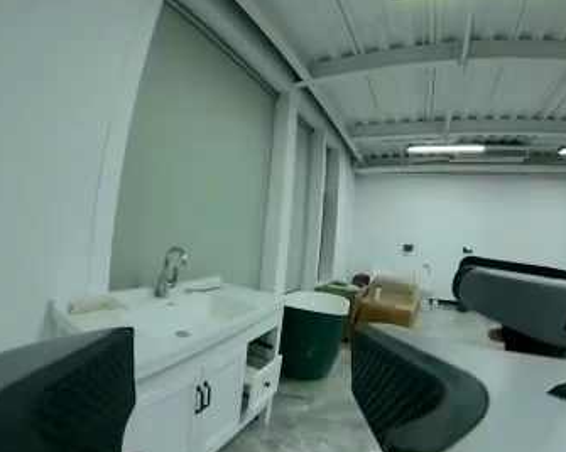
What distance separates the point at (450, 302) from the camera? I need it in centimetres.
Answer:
Close to 422.7 centimetres.
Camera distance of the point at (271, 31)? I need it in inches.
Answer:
Looks like 62.8 inches.
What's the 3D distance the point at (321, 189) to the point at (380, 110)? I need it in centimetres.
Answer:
It's about 133.7 centimetres.
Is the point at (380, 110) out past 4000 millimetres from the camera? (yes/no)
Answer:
No
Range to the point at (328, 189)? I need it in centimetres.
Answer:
Depth: 385.8 centimetres.
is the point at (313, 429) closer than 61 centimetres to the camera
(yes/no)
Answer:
No
